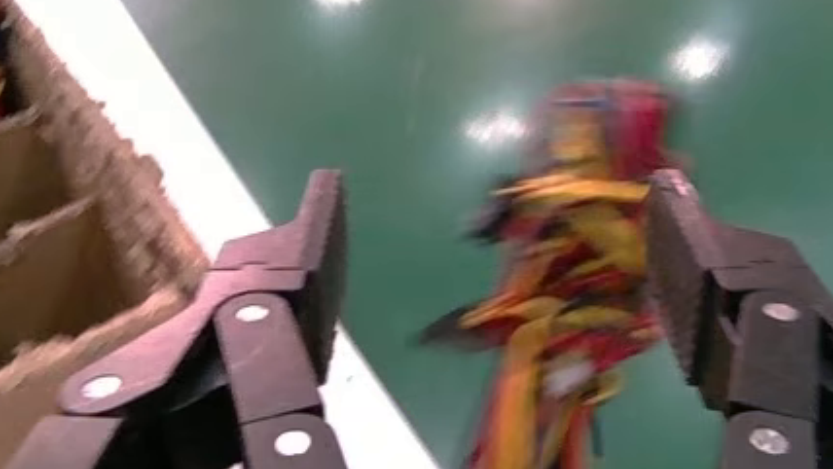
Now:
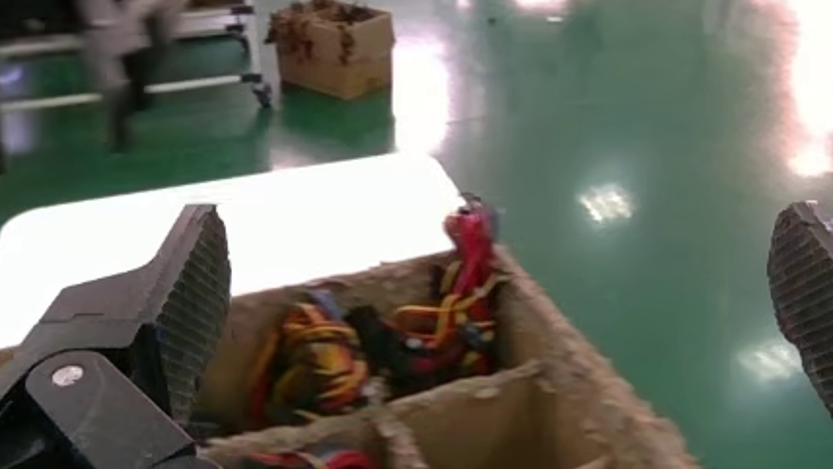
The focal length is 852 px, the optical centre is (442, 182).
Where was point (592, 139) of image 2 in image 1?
out of view
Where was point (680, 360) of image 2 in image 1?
[382, 135]
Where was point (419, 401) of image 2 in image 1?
out of view
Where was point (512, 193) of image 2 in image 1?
out of view
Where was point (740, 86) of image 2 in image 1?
out of view
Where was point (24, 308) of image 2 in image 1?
out of view
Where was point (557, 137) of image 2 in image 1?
out of view
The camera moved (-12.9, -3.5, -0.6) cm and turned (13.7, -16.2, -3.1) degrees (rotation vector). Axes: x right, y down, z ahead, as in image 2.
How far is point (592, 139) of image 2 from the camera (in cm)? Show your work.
In image 1: out of view, so can't triangulate
Depth by eye ≈ 292.7 cm
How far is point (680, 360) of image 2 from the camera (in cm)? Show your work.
In image 1: (382, 135)
Lens distortion: small
Corrected for the turn = (382, 135) rotated by (-13.7, 16.2, 3.1) degrees = (625, 346)
Disparity in x = 625 − 680 = -55 px
Pixels from centre = 625 − 442 = 183 px
Depth = (focal length × move right − pixels from centre × move ahead) / disparity = (852 × (-12.9) − 183 × (-0.6)) / (-55) = (-10990.8 − (-109.8)) / (-55) = -10881 / (-55) = 197.8 cm
